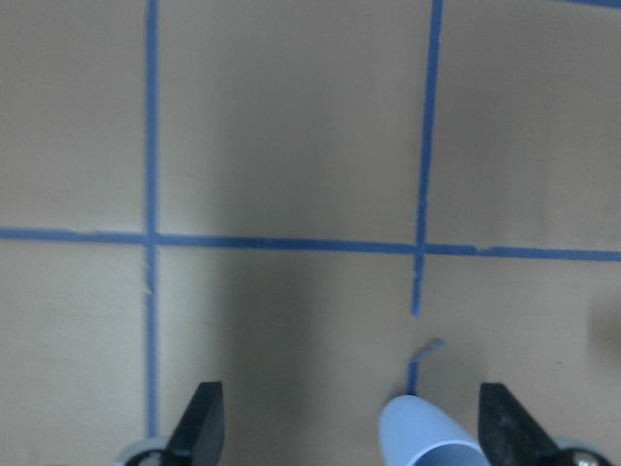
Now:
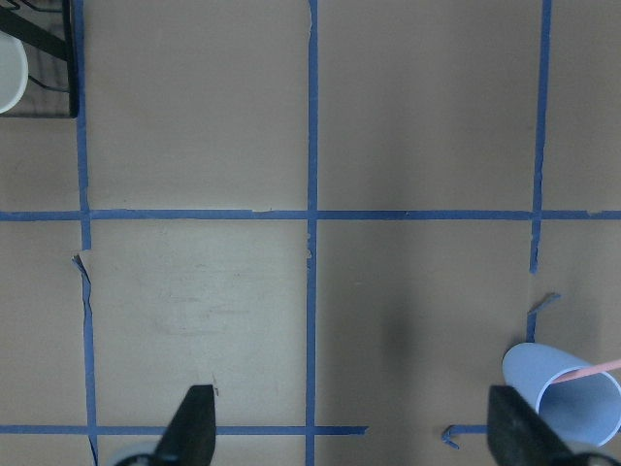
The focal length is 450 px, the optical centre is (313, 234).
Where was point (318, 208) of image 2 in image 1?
[157, 230]
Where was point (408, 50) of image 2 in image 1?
[273, 47]
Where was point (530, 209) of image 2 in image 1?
[411, 241]
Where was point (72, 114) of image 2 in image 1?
out of view
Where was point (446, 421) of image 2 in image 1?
out of view
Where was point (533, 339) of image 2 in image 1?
[414, 391]
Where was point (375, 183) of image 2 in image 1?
[230, 205]
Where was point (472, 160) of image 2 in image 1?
[346, 182]
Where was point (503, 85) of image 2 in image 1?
[384, 97]
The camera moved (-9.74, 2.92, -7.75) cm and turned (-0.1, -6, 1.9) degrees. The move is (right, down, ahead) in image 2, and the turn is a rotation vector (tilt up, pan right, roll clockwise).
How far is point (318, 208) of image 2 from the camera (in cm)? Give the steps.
Same point in image 1: (157, 230)
Lens distortion: small
Corrected for the turn = (157, 230) rotated by (0.1, 6, -1.9) degrees = (208, 234)
Disparity in x = 208 - 318 = -110 px
Pixels from centre = 208 - 313 = -105 px
Depth = (focal length · move right - pixels from centre · move ahead) / disparity = (450 · (-9.74) - (-105) · (-7.75)) / (-110) = (-4383 - 813.75) / (-110) = -5196.75 / (-110) = 47.2 cm
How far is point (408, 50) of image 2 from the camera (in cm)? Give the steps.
Same point in image 1: (273, 47)
Lens distortion: small
Corrected for the turn = (273, 47) rotated by (0.1, 6, -1.9) degrees = (314, 48)
Disparity in x = 314 - 408 = -94 px
Pixels from centre = 314 - 313 = 1 px
Depth = (focal length · move right - pixels from centre · move ahead) / disparity = (450 · (-9.74) - 1 · (-7.75)) / (-94) = (-4383 - (-7.75)) / (-94) = -4375.25 / (-94) = 46.5 cm
